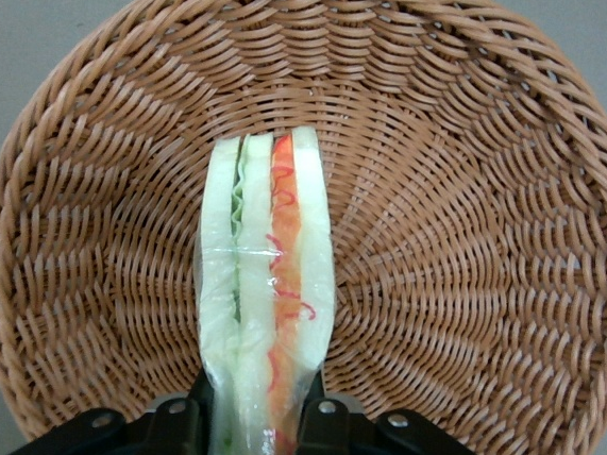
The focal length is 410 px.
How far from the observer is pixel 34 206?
0.180 metres

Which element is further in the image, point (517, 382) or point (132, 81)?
point (517, 382)

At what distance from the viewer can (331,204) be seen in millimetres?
213

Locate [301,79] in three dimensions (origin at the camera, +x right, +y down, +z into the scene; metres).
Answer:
(-0.001, -0.073, 0.207)

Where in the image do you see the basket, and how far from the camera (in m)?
(462,196), 0.213 m

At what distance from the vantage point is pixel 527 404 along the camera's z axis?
0.208m

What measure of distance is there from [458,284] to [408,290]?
0.026 m

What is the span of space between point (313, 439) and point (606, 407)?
164 millimetres

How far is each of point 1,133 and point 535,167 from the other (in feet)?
0.884

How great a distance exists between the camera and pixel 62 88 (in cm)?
16.2

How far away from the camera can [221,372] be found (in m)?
0.126

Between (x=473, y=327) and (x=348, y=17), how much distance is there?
6.56 inches

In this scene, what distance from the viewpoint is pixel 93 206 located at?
0.669 feet

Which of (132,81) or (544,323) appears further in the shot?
(544,323)

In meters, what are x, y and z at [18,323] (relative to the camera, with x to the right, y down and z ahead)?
(-0.131, 0.044, 0.184)

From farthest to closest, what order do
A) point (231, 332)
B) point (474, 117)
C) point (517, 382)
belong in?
point (517, 382) > point (474, 117) > point (231, 332)

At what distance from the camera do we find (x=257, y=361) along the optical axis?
128 mm

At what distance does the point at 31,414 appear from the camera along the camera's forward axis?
7.30 inches
